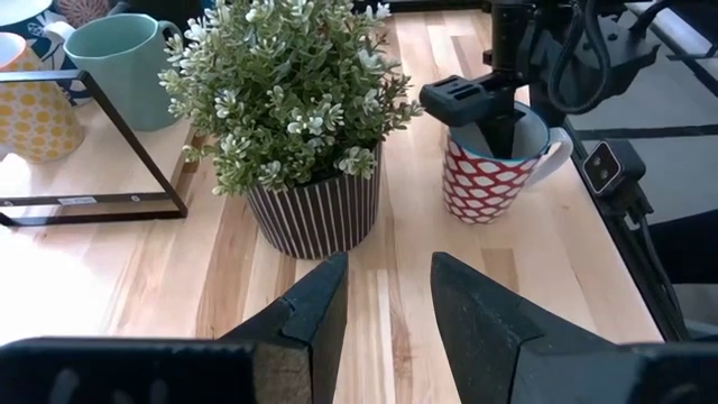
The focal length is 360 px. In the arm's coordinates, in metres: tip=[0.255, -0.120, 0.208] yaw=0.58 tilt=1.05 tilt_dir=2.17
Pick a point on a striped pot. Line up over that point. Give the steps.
Striped pot: at (318, 217)
Going straight down, the gripper lands: below the image
Error right in the image: about -0.050 m
Error up in the image: about 0.130 m
Image right, in the arm's axes = (cos(yaw), sin(yaw)) = (cos(0.58), sin(0.58)) = (0.836, 0.548)
Image up, in the arm's axes = (-sin(yaw), cos(yaw)) = (-0.548, 0.836)
Move = error right * image right + error up * image up = -0.050 * (0.836, 0.548) + 0.130 * (-0.548, 0.836) = (-0.113, 0.081) m
New position = tip + move = (0.255, -0.120) + (-0.113, 0.081) = (0.142, -0.039) m
Distance to move = sqrt((-0.113)^2 + 0.081^2) = 0.139 m
Lined up already (within 0.02 m)? 0.139 >= 0.02, so no
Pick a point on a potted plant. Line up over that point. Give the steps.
Potted plant: at (285, 84)
Going straight down, the gripper lands: below the image
Error right in the image: about -0.055 m
Error up in the image: about 0.138 m
Image right, in the arm's axes = (cos(yaw), sin(yaw)) = (cos(0.58), sin(0.58)) = (0.836, 0.548)
Image up, in the arm's axes = (-sin(yaw), cos(yaw)) = (-0.548, 0.836)
Move = error right * image right + error up * image up = -0.055 * (0.836, 0.548) + 0.138 * (-0.548, 0.836) = (-0.122, 0.085) m
New position = tip + move = (0.255, -0.120) + (-0.122, 0.085) = (0.133, -0.035) m
Distance to move = sqrt((-0.122)^2 + 0.085^2) = 0.149 m
Lined up already (within 0.02 m)? 0.149 >= 0.02, so no
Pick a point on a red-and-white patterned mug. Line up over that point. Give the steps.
Red-and-white patterned mug: at (485, 178)
Going straight down, the gripper lands: below the image
Error right in the image: about 0.091 m
Error up in the image: about 0.160 m
Image right, in the arm's axes = (cos(yaw), sin(yaw)) = (cos(0.58), sin(0.58)) = (0.836, 0.548)
Image up, in the arm's axes = (-sin(yaw), cos(yaw)) = (-0.548, 0.836)
Move = error right * image right + error up * image up = 0.091 * (0.836, 0.548) + 0.160 * (-0.548, 0.836) = (-0.012, 0.184) m
New position = tip + move = (0.255, -0.120) + (-0.012, 0.184) = (0.243, 0.064) m
Distance to move = sqrt((-0.012)^2 + 0.184^2) = 0.184 m
Lined up already (within 0.02 m)? 0.184 >= 0.02, so no
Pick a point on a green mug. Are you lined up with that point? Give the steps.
Green mug: at (128, 83)
Going straight down, the gripper lands: below the image
Error right in the image: about -0.247 m
Error up in the image: about 0.271 m
Image right, in the arm's axes = (cos(yaw), sin(yaw)) = (cos(0.58), sin(0.58)) = (0.836, 0.548)
Image up, in the arm's axes = (-sin(yaw), cos(yaw)) = (-0.548, 0.836)
Move = error right * image right + error up * image up = -0.247 * (0.836, 0.548) + 0.271 * (-0.548, 0.836) = (-0.355, 0.091) m
New position = tip + move = (0.255, -0.120) + (-0.355, 0.091) = (-0.100, -0.029) m
Distance to move = sqrt((-0.355)^2 + 0.091^2) = 0.366 m
Lined up (within 0.02 m)? 0.366 >= 0.02, so no
